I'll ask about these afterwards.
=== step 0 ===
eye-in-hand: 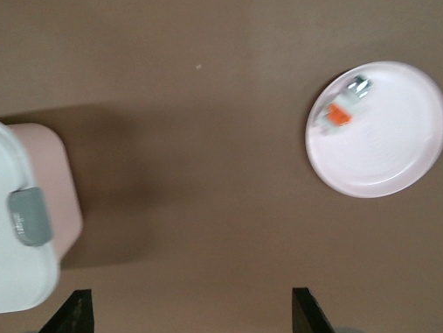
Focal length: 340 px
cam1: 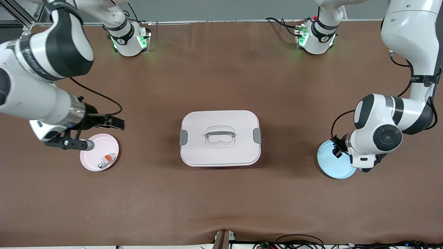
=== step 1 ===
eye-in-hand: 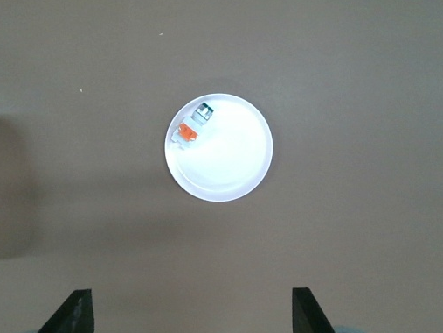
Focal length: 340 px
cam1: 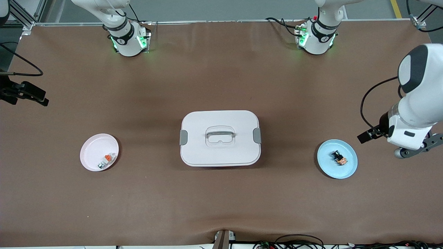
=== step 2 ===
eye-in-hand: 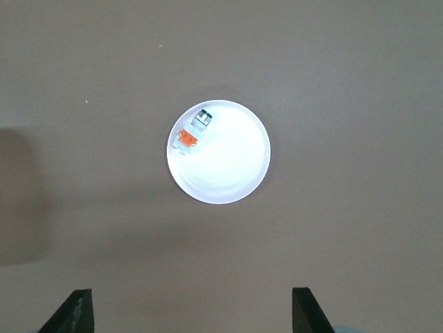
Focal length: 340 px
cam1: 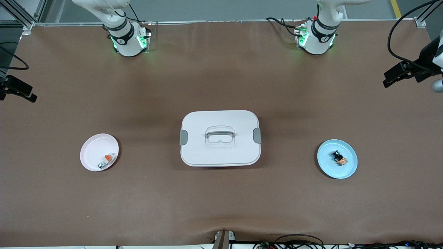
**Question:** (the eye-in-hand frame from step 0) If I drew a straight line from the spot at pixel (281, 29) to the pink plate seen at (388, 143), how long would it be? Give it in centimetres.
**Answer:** about 21.9cm

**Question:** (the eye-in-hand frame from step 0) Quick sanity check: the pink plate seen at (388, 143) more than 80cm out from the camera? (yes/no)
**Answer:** no

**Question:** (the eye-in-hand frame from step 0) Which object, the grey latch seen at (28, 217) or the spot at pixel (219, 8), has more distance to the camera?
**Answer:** the spot at pixel (219, 8)

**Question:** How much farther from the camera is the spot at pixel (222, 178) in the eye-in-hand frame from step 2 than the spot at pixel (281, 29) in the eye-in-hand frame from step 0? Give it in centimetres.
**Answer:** 16.2cm

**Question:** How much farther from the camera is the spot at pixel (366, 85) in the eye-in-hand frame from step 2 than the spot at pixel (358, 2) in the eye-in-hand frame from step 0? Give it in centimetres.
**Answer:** 16.5cm

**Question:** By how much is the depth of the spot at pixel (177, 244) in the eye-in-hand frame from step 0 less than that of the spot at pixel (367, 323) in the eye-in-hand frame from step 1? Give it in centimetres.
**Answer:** 10.1cm

